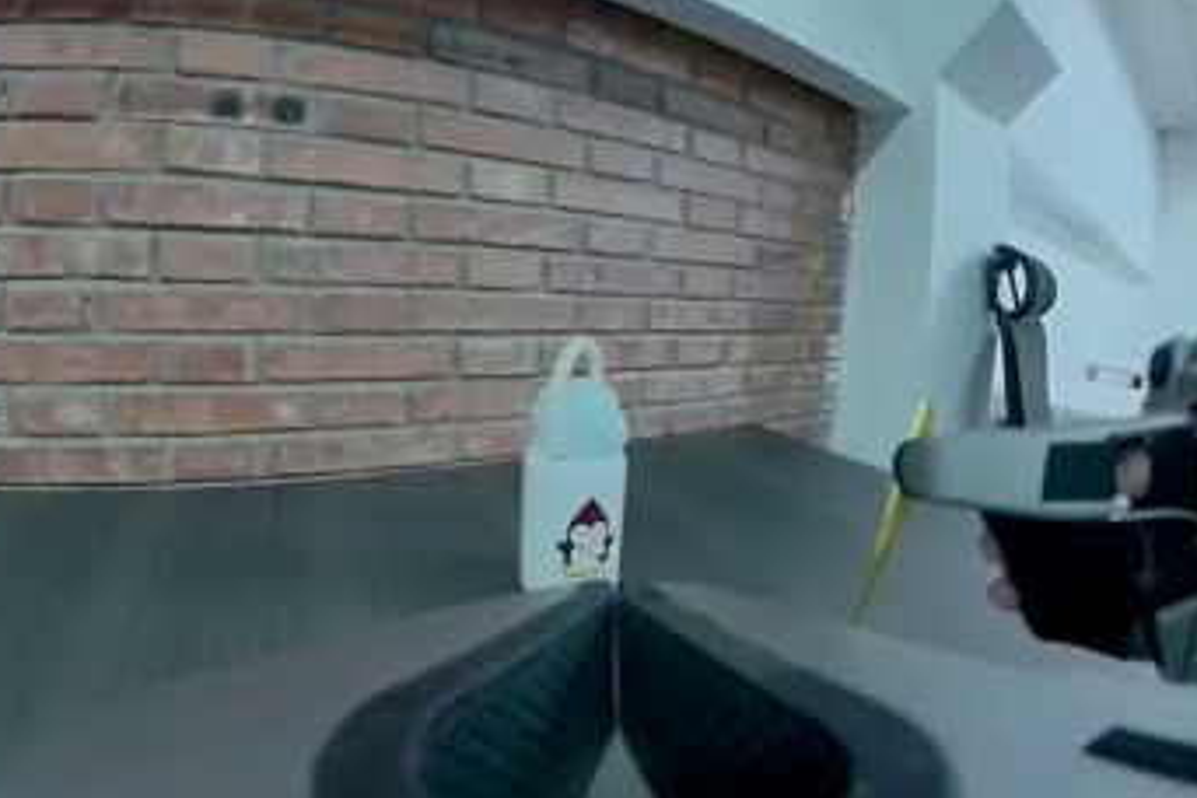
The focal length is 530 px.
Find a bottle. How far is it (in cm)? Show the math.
Location: (575, 481)
Endpoints: (521, 462), (623, 467)
Size in pixels = √((623 - 521)² + (467 - 462)²) = 102 px
Real size ≈ 7.9 cm
Depth = focal length · real size / size in pixels = 530 · 7.9 / 102 = 41.0 cm
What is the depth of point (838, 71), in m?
0.84
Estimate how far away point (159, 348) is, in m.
0.48
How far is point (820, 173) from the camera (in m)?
1.02
